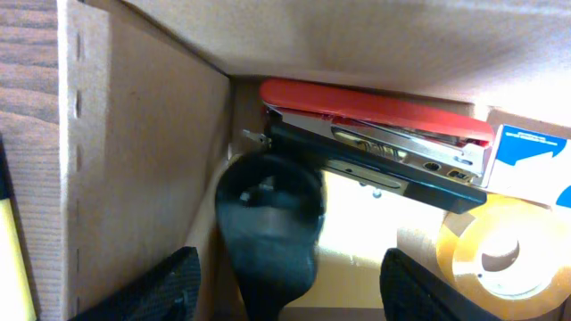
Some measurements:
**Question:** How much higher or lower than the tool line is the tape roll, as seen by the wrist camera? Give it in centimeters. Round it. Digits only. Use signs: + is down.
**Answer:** 4

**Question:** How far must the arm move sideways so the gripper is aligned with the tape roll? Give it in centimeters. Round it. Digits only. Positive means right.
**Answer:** 11

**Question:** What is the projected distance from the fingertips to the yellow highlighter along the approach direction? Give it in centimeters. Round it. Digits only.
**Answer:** 4

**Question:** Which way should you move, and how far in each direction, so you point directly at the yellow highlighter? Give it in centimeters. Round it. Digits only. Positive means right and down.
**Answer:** -15, 7

